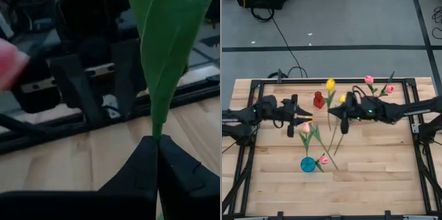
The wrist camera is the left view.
<question>please estimate depth for point (31, 167)
In cm, please.</question>
<answer>50.9 cm</answer>
<question>For point (66, 2) and point (189, 189), whose distance to the camera is larger?</question>
<answer>point (66, 2)</answer>
<question>What's the depth to point (174, 120)? In cm, please.</question>
<answer>52.1 cm</answer>
